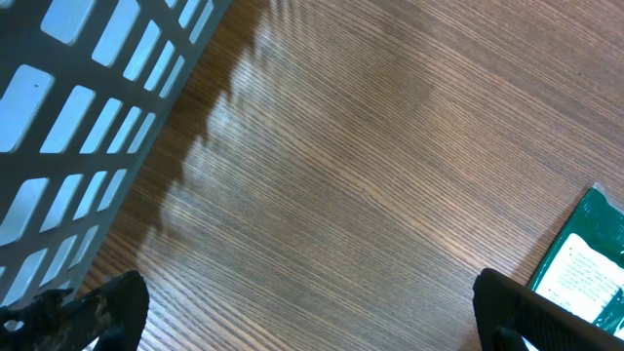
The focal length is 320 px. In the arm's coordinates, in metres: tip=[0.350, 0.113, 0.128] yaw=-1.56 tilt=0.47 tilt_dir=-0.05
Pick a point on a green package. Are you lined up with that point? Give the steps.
Green package: at (577, 279)
Spot straight below the gripper: (305, 223)
Offset right in the picture ≈ 0.206 m
Offset up in the picture ≈ -0.039 m
Picture right, in the arm's axes = (cos(yaw), sin(yaw)) = (cos(-1.56), sin(-1.56)) = (0.011, -1.000)
Picture up, in the arm's axes = (-sin(yaw), cos(yaw)) = (1.000, 0.011)
Move = offset right × picture right + offset up × picture up = 0.206 × (0.011, -1.000) + (-0.039) × (1.000, 0.011) = (-0.037, -0.206) m
Goal = tip + move = (0.350, 0.113) + (-0.037, -0.206) = (0.313, -0.093) m
Length of the move = √((-0.037)² + (-0.206)²) = 0.209 m
Lined up (within 0.02 m)? 0.209 ≥ 0.02, so no
